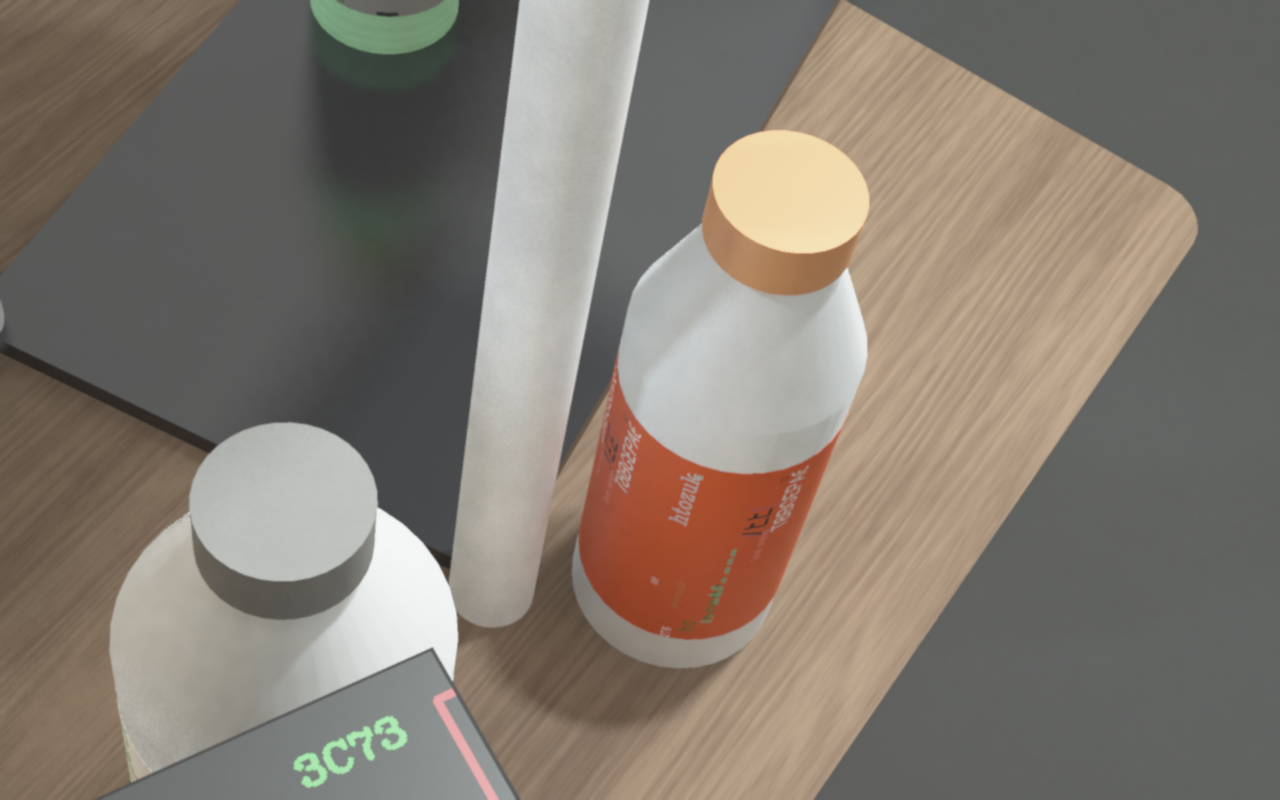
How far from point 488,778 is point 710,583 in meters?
0.197

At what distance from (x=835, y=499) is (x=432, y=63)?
0.174m

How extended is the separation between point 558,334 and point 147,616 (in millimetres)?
95

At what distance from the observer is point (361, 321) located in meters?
0.526

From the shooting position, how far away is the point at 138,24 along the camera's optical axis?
58.1 cm

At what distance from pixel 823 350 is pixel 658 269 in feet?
0.127

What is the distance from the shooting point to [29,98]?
56.1cm

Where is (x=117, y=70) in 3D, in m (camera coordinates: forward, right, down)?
(0.571, -0.148, -0.093)

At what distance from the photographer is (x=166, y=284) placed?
52.4 centimetres

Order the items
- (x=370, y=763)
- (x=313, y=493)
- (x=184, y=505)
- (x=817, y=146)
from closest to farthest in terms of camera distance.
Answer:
(x=370, y=763) < (x=313, y=493) < (x=817, y=146) < (x=184, y=505)

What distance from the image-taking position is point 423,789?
0.848ft

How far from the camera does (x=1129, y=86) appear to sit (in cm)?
62.4

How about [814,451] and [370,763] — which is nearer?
[370,763]

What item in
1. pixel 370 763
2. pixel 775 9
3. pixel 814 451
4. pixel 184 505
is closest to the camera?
pixel 370 763

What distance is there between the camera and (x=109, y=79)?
56.8cm

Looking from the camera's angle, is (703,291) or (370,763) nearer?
(370,763)

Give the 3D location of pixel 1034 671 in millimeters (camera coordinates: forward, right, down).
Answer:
(502, 98, 67)

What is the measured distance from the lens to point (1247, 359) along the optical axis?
0.568 metres

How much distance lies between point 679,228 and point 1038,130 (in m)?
0.124

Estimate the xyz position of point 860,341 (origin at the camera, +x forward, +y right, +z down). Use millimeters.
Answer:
(413, 45, -12)

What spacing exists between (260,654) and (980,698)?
219mm

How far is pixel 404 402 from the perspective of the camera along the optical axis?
0.513m

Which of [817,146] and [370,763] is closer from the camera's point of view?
[370,763]
